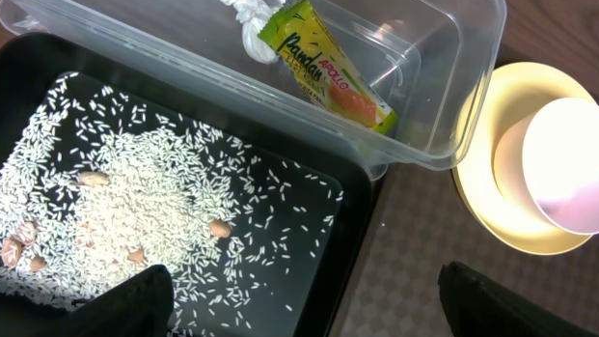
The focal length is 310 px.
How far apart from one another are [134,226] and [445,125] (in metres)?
0.238

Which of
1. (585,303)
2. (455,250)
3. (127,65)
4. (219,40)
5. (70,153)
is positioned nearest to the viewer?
(127,65)

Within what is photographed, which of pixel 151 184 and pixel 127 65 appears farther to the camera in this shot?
pixel 151 184

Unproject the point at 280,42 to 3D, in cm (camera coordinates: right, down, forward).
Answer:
(-1.4, -9.2, 22.9)

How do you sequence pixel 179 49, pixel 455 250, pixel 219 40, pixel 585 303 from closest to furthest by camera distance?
pixel 179 49 < pixel 219 40 < pixel 455 250 < pixel 585 303

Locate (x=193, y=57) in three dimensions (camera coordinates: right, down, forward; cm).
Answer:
(-5.5, -5.8, 16.4)

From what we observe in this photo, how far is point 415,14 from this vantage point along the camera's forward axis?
0.811 feet

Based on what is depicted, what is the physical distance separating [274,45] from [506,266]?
0.297m

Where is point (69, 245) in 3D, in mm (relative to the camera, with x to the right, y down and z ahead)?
(-171, 57, 233)

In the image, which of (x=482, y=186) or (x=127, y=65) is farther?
(x=482, y=186)

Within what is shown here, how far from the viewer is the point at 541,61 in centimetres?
33.7

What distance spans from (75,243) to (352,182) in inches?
8.59

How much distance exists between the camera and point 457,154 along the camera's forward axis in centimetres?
18.4

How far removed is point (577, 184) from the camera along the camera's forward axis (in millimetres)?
288

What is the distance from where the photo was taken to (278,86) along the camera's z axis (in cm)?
27.0

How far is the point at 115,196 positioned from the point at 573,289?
17.25 inches

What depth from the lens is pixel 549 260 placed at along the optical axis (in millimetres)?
310

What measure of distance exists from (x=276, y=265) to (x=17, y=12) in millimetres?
277

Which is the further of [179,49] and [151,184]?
[151,184]

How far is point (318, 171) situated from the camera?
10.70 inches

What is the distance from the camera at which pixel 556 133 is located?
0.953ft

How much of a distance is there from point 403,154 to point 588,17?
363 mm

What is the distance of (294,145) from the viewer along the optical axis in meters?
0.252
